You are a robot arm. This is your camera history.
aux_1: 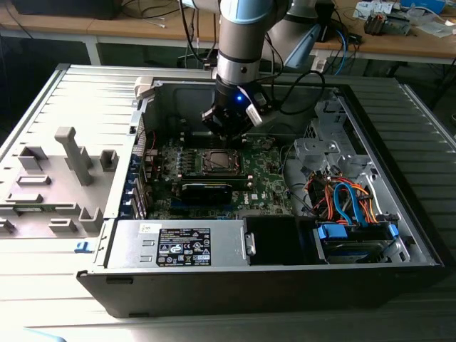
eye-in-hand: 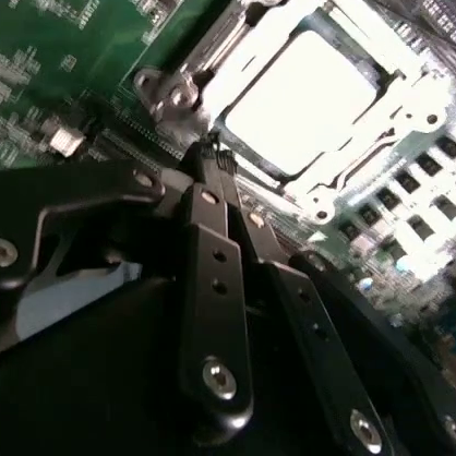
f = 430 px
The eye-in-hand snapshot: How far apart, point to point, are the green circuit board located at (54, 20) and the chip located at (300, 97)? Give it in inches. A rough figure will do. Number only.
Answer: 3
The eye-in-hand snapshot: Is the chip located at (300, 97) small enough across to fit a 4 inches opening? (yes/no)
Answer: yes
